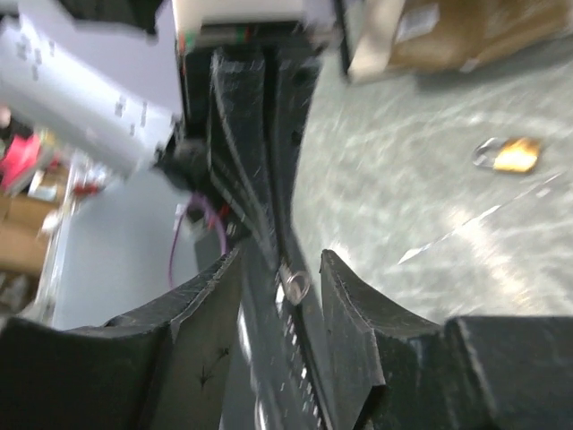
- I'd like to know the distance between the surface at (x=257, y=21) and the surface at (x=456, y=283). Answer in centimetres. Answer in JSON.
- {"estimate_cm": 29.8}
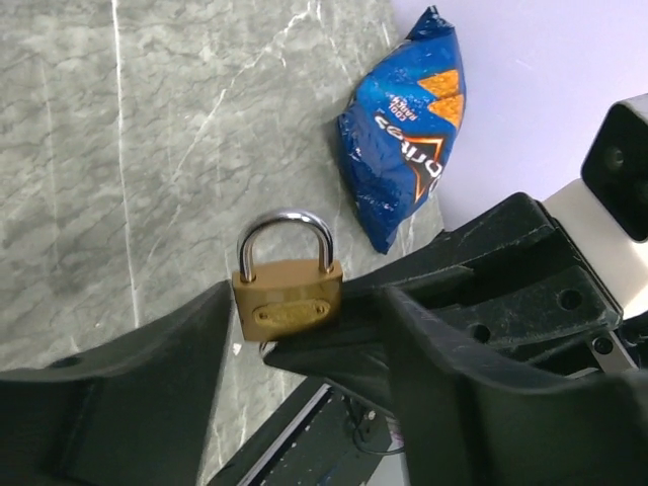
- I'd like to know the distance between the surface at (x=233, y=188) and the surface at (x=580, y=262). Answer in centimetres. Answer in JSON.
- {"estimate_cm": 25.0}
